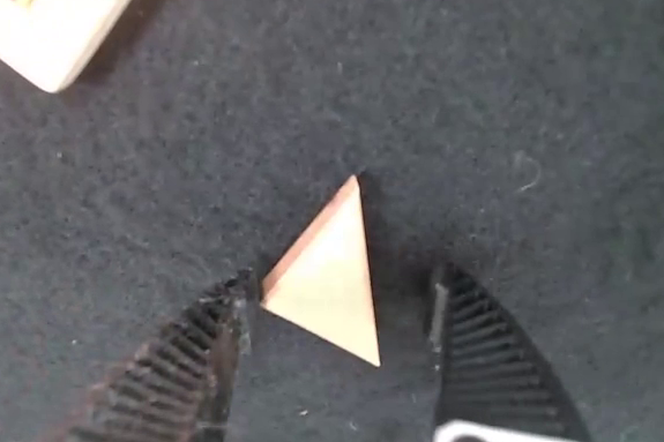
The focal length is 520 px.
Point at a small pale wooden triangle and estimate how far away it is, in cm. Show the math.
Pixel: (329, 281)
Opposite edges: (262, 283), (369, 270)
Span in the image = sqrt((369 - 262)**2 + (283 - 270)**2) = 108 px
Actual span ~ 2.5 cm
Depth = focal length * actual span / span in the image = 520 * 2.5 / 108 = 12.0 cm
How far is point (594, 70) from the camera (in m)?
0.097
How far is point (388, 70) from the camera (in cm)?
9.8
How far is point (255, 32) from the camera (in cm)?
9.6
